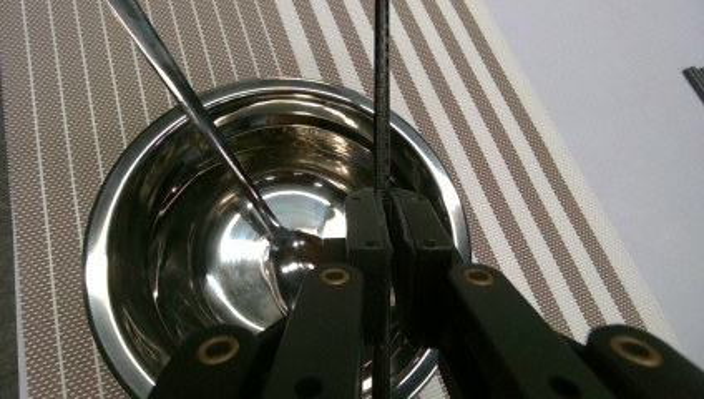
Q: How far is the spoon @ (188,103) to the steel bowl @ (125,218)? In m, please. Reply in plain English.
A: A string stretched from the spoon @ (188,103) to the steel bowl @ (125,218) would measure 0.048m.
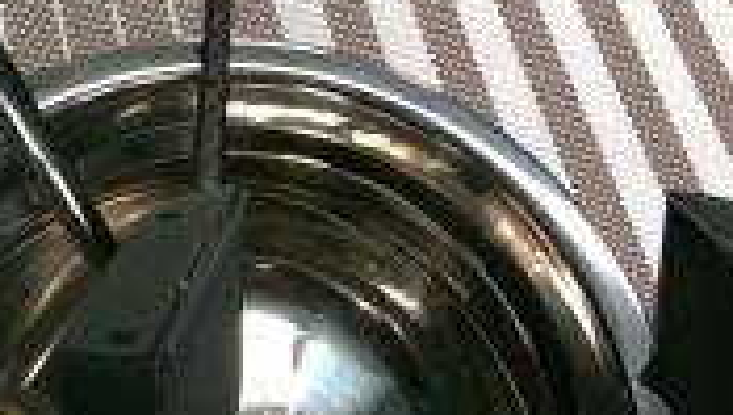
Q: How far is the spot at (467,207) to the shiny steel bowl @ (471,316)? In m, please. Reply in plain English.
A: A string stretched from the spot at (467,207) to the shiny steel bowl @ (471,316) would measure 0.022m.
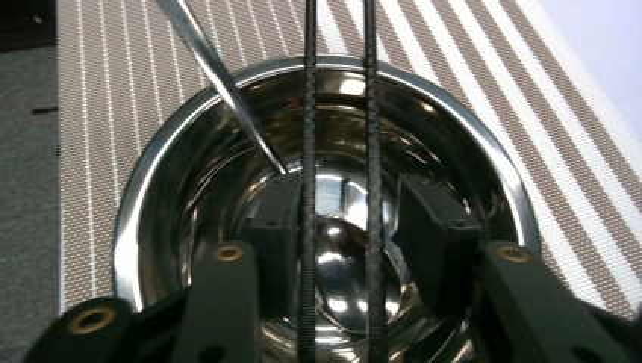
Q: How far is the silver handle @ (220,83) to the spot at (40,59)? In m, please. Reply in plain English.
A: A string stretched from the silver handle @ (220,83) to the spot at (40,59) would measure 1.248m.
